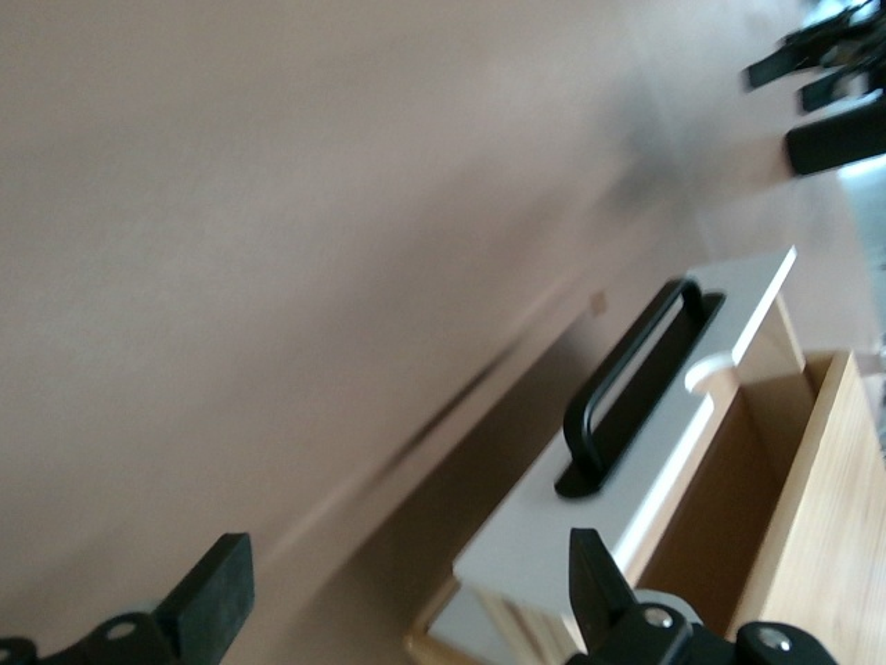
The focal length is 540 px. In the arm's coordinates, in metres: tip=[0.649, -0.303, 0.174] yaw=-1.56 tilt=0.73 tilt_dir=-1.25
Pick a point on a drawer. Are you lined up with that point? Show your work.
Drawer: at (798, 525)
Going straight down, the gripper lands at: (221, 480)
Offset right in the picture ≈ 0.263 m
Offset up in the picture ≈ -0.034 m
Picture right, in the arm's axes = (cos(yaw), sin(yaw)) = (cos(-1.56), sin(-1.56)) = (0.011, -1.000)
Picture up, in the arm's axes = (-sin(yaw), cos(yaw)) = (1.000, 0.011)
Move = offset right × picture right + offset up × picture up = 0.263 × (0.011, -1.000) + (-0.034) × (1.000, 0.011) = (-0.031, -0.263) m
Target = tip + move = (0.649, -0.303) + (-0.031, -0.263) = (0.618, -0.566) m
Distance to move = √((-0.031)² + (-0.263)²) = 0.265 m
Lined up (within 0.02 m)? 0.265 ≥ 0.02, so no
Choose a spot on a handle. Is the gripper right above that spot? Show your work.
Handle: at (598, 446)
Going straight down, the gripper lands at: (221, 480)
Offset right in the picture ≈ 0.149 m
Offset up in the picture ≈ 0.016 m
Picture right, in the arm's axes = (cos(yaw), sin(yaw)) = (cos(-1.56), sin(-1.56)) = (0.011, -1.000)
Picture up, in the arm's axes = (-sin(yaw), cos(yaw)) = (1.000, 0.011)
Move = offset right × picture right + offset up × picture up = 0.149 × (0.011, -1.000) + 0.016 × (1.000, 0.011) = (0.018, -0.149) m
Target = tip + move = (0.649, -0.303) + (0.018, -0.149) = (0.667, -0.452) m
Distance to move = √(0.018² + (-0.149)²) = 0.150 m
Lined up (within 0.02 m)? 0.150 ≥ 0.02, so no
